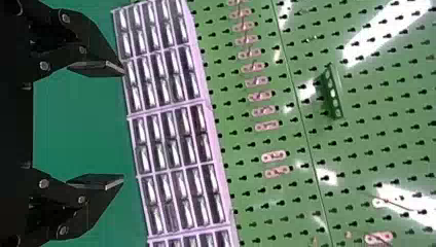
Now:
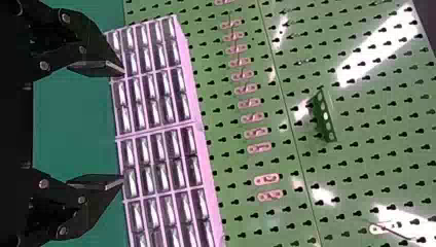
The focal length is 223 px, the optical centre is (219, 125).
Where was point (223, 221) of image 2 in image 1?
[232, 196]
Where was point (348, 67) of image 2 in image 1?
[357, 43]
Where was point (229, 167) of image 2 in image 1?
[237, 144]
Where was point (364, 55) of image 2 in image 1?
[374, 30]
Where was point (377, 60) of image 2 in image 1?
[388, 35]
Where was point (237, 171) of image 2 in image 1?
[244, 148]
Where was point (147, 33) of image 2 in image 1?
[154, 11]
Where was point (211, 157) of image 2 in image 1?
[219, 135]
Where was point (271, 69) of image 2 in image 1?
[279, 47]
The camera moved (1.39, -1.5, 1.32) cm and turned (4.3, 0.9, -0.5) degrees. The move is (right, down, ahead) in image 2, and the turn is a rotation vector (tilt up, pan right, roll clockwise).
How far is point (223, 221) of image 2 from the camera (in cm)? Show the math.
Same point in image 1: (232, 196)
Lens distortion: small
Without the rotation = (232, 196) rotated by (-4.3, -0.9, 0.5) degrees = (228, 215)
Parallax in y = 215 - 221 = -6 px, too small to triangulate
Estimated depth ~ 69.3 cm
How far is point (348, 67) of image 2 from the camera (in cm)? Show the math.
Same point in image 1: (357, 43)
Lens distortion: small
Without the rotation = (357, 43) rotated by (-4.3, -0.9, 0.5) degrees = (350, 63)
Parallax in y = 63 - 67 = -4 px, too small to triangulate
Estimated depth ~ 74.4 cm
